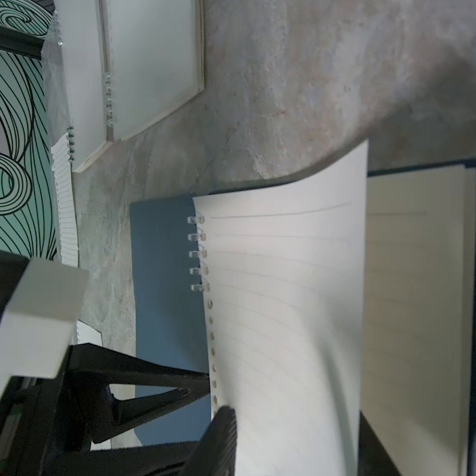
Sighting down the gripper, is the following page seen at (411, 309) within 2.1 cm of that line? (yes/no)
no
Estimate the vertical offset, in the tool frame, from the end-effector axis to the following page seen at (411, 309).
2.1 cm up
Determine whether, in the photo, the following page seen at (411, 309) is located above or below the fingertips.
above
